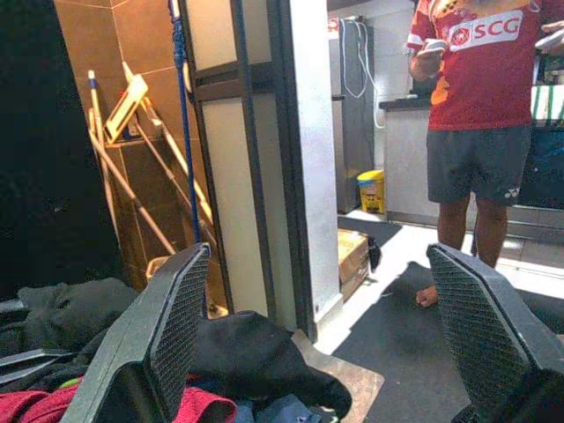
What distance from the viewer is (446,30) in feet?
4.038

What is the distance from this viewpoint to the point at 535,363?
0.221 ft

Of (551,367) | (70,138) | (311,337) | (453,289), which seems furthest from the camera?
(311,337)

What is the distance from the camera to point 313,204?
1195 millimetres

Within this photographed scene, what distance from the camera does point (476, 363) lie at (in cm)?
8.6

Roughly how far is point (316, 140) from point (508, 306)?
113.0cm

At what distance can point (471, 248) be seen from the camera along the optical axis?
60.90 inches

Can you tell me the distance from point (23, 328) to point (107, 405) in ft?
0.983

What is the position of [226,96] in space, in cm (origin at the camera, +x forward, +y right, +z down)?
(106.3, -15.9, -32.5)

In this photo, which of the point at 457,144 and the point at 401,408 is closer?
the point at 401,408

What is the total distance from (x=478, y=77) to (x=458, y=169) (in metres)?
0.313

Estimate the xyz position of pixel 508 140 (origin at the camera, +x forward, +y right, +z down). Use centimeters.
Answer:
(118.7, 76.7, -21.8)

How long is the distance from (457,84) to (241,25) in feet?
2.559

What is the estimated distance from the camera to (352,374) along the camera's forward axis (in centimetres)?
109.0

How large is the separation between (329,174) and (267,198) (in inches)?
10.90

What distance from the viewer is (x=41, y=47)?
1.251 feet

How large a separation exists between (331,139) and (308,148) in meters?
0.139

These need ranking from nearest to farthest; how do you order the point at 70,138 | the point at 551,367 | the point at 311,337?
1. the point at 551,367
2. the point at 70,138
3. the point at 311,337

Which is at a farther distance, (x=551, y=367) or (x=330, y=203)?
(x=330, y=203)

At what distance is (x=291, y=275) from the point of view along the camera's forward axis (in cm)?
120.8

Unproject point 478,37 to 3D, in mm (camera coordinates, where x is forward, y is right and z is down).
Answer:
(1171, 654, -555)

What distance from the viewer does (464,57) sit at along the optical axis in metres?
1.201
